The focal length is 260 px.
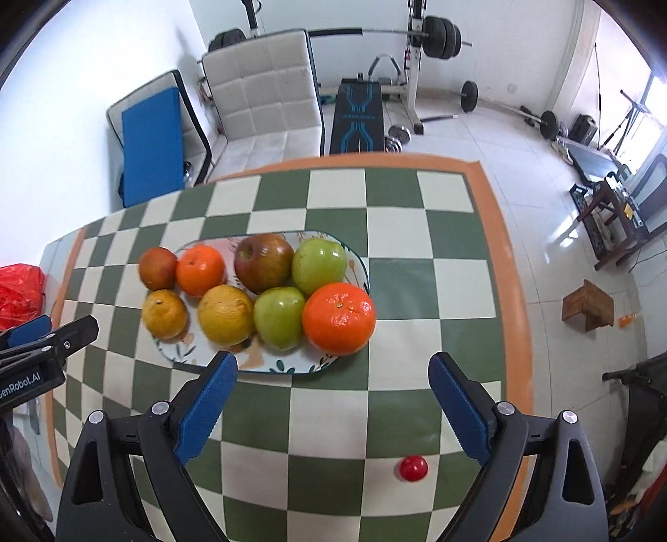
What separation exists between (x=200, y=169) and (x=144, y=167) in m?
0.24

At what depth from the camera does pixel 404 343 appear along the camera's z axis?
0.26m

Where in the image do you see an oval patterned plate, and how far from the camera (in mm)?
[200, 352], 255 mm

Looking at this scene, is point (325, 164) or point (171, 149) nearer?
point (325, 164)

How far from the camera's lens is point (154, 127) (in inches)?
25.36

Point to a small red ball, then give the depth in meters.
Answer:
(414, 468), 0.188 meters

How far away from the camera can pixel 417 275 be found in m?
0.28

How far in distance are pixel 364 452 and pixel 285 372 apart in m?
0.12

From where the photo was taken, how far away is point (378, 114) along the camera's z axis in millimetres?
1234

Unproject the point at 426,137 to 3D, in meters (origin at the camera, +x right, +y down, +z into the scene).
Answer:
(0.613, -0.936, 1.388)

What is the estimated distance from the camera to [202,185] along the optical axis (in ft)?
1.24

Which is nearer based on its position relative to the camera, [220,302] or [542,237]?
[220,302]

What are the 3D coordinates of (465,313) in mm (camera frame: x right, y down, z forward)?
(151, 35, 261)

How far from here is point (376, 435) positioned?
0.22 meters

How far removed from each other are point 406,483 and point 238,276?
27.7cm

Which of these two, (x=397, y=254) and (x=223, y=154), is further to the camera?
(x=223, y=154)

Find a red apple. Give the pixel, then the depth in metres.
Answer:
[264, 263], 0.236 metres

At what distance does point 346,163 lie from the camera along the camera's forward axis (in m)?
0.36

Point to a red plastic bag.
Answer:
[19, 292]

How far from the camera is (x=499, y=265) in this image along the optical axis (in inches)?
10.89

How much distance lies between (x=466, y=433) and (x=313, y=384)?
20.1 cm
